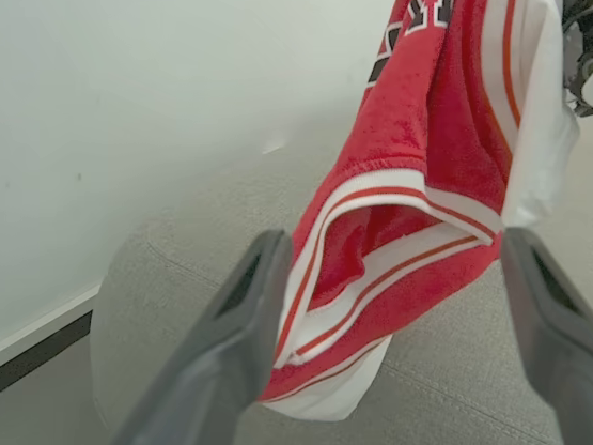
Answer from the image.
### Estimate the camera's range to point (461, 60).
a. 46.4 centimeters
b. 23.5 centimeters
b

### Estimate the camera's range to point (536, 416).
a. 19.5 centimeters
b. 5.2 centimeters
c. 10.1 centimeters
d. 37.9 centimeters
d

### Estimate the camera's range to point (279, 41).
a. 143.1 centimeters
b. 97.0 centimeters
b

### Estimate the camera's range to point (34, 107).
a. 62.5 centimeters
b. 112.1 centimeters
a

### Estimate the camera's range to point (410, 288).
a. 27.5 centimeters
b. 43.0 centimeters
a

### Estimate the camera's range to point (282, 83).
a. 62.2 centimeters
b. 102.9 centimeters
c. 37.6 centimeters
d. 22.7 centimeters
b

